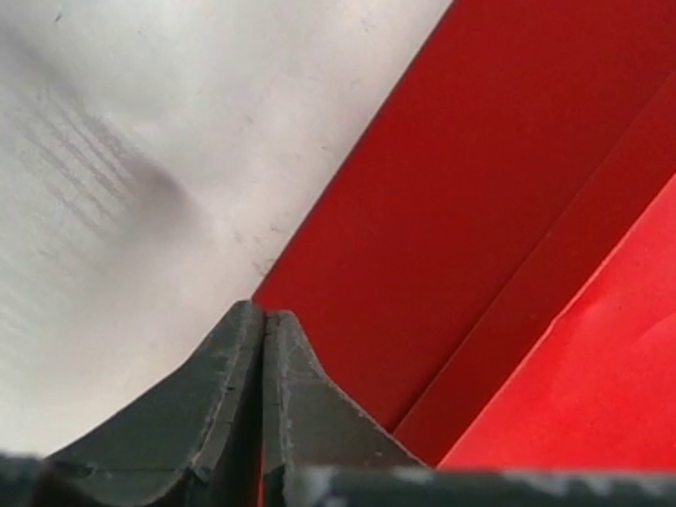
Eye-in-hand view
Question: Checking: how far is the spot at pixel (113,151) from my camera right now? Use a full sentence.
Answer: The z-distance from the camera to the spot at pixel (113,151) is 15.2 cm.

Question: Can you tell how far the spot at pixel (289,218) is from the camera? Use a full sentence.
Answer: The distance from the camera to the spot at pixel (289,218) comes out to 18.7 cm.

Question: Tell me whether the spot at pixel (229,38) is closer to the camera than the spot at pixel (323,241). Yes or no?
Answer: yes

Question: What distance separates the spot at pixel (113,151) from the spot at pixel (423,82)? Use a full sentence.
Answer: The real-world distance between the spot at pixel (113,151) and the spot at pixel (423,82) is approximately 6.6 cm.

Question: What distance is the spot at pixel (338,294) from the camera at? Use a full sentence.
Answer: From the viewpoint of this photo, the spot at pixel (338,294) is 17.4 cm away.

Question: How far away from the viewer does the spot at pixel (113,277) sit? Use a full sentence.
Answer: The range from the camera to the spot at pixel (113,277) is 17.4 cm.

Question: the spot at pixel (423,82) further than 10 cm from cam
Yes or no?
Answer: yes

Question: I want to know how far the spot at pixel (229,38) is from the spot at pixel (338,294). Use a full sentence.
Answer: A straight line from the spot at pixel (229,38) to the spot at pixel (338,294) would be 6.0 cm long.

